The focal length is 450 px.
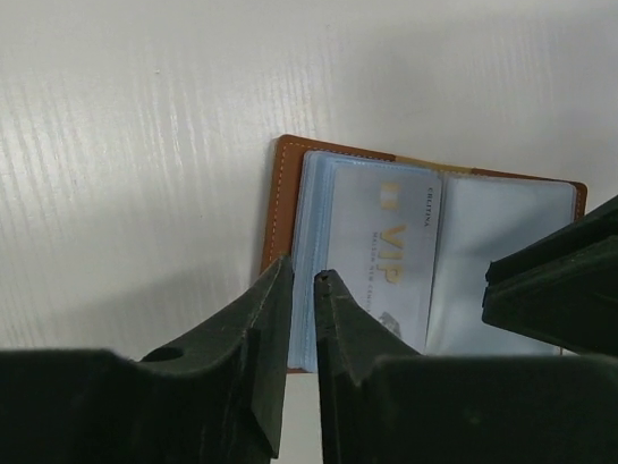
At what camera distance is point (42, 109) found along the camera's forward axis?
0.530ft

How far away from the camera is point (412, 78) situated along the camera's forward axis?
210mm

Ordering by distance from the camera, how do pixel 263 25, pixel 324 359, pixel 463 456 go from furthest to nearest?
pixel 263 25 > pixel 324 359 > pixel 463 456

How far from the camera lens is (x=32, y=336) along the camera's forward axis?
167 mm

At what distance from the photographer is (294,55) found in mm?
191

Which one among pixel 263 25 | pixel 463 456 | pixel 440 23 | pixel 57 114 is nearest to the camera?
pixel 463 456

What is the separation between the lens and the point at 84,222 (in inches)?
6.67

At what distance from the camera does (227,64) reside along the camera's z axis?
0.596ft

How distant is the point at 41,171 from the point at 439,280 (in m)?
0.175

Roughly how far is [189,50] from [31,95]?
60mm

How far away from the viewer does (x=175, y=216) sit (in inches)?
7.09

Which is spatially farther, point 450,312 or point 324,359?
point 450,312

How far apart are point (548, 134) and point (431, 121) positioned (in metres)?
0.078

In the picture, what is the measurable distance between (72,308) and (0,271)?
27 millimetres

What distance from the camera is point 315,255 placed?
0.191m

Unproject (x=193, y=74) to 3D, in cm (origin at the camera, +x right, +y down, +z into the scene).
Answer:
(-4.6, -6.3, 17.8)

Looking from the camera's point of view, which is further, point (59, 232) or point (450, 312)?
point (450, 312)

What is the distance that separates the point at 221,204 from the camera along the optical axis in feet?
0.609

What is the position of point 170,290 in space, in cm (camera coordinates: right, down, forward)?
(-5.6, 2.4, 18.2)

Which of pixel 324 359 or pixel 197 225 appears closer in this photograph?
pixel 324 359

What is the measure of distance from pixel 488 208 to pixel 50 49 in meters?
0.200

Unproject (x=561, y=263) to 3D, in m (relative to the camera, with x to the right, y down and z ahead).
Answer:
(0.086, 0.011, 0.149)

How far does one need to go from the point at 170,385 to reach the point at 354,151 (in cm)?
17.1
